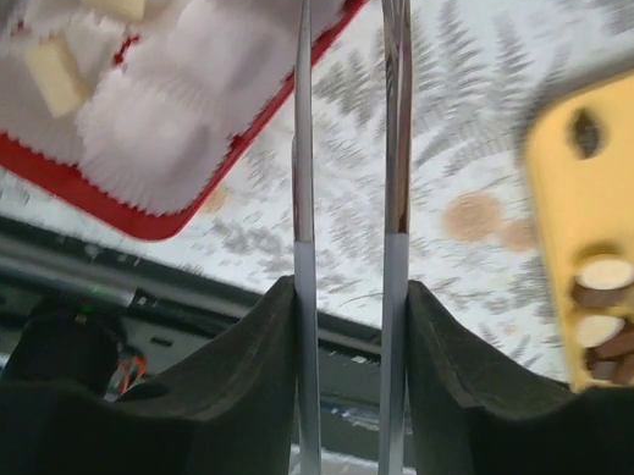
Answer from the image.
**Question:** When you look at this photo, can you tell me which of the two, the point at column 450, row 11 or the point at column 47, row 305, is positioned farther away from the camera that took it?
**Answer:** The point at column 47, row 305

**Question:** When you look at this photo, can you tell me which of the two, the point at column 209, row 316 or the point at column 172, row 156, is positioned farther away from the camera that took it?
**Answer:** The point at column 209, row 316

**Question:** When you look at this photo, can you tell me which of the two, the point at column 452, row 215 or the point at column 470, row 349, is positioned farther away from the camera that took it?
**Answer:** The point at column 452, row 215

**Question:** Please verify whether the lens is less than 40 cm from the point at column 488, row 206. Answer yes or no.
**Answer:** Yes

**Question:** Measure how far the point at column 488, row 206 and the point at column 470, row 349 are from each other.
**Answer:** 26.7 cm

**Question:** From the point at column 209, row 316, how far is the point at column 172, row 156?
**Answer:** 13.2 cm

